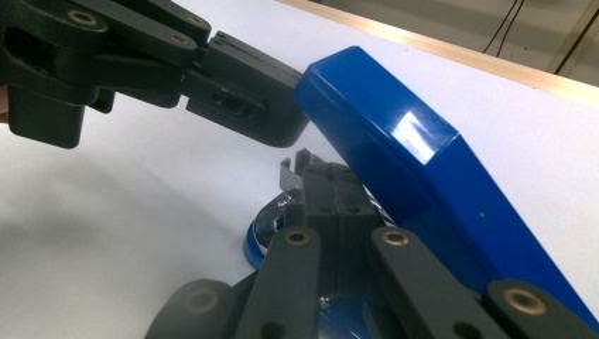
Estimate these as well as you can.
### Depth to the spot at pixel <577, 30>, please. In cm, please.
102.4 centimeters

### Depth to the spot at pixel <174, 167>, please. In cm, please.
17.3 centimeters

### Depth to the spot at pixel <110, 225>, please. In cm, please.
14.4 centimeters

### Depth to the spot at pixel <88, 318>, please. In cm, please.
11.4 centimeters

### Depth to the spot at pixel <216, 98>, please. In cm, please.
9.4 centimeters

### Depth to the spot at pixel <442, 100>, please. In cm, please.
23.4 centimeters

